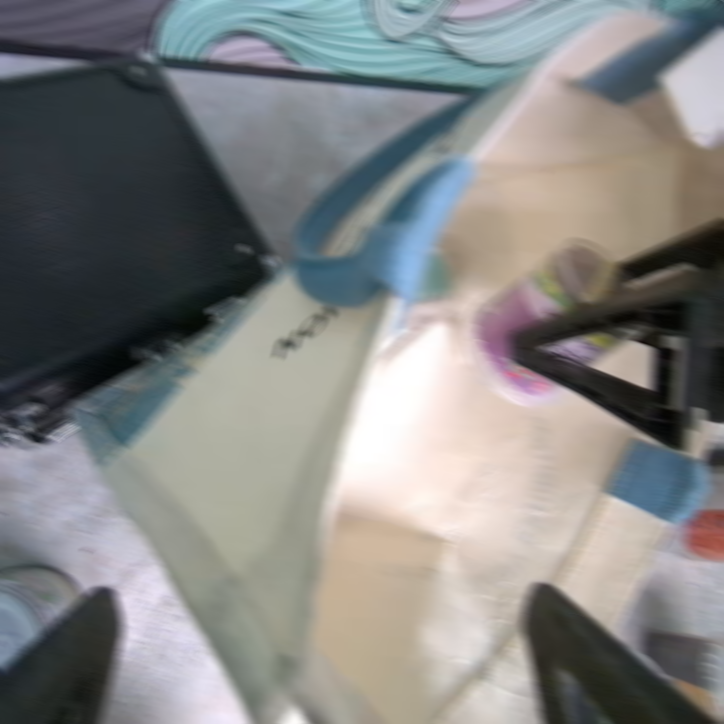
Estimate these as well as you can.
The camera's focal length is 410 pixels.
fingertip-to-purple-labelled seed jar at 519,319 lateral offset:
Right: 110 mm
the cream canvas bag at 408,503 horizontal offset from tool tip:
Right: 66 mm
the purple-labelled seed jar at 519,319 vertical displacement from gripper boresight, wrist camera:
Up: 10 mm
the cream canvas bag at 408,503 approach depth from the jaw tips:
171 mm
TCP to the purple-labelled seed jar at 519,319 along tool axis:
149 mm
